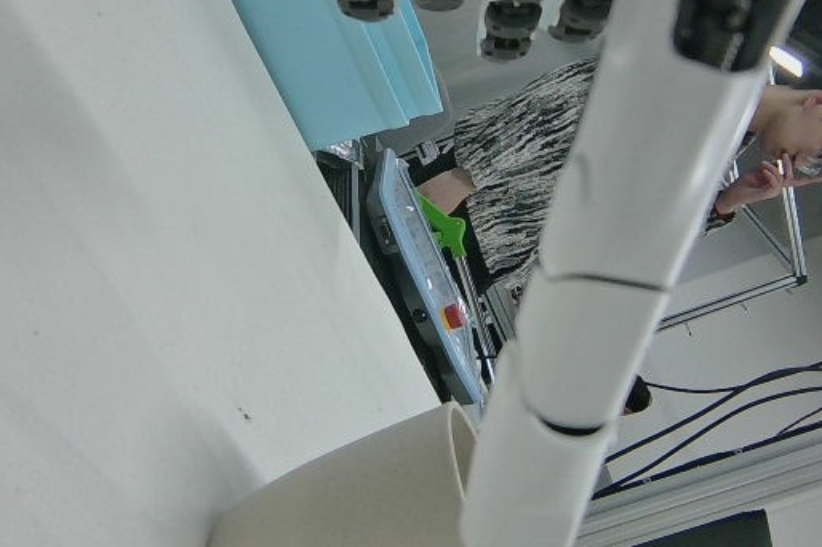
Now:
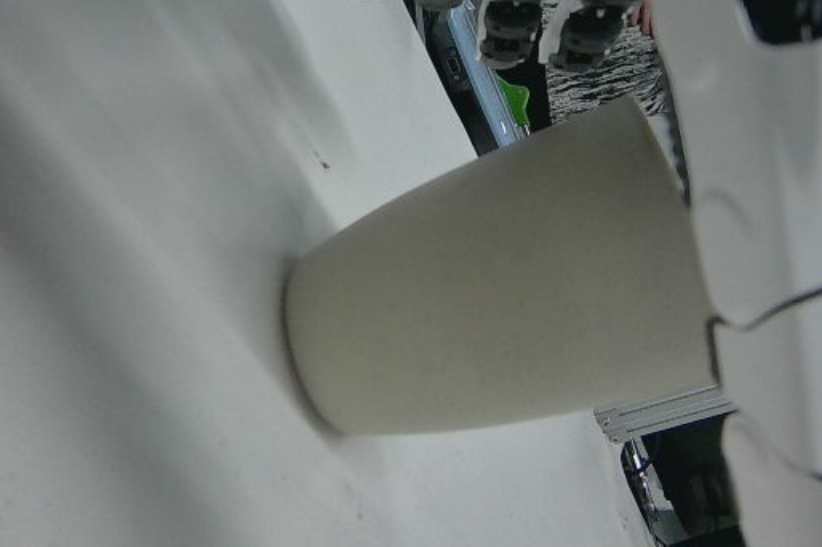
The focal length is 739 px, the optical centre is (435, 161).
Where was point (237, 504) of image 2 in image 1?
out of view
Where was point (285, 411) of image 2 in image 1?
out of view
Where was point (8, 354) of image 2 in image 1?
out of view
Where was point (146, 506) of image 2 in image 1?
out of view
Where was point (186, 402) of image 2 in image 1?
out of view
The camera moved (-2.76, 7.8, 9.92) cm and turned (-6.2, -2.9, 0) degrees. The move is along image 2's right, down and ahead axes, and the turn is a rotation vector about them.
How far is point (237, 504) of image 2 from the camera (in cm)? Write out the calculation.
Match in image 1: out of view, so can't triangulate
Depth by eye ≈ 15.3 cm
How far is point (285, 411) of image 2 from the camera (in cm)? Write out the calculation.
Match in image 1: out of view, so can't triangulate
Depth by eye ≈ 18.4 cm
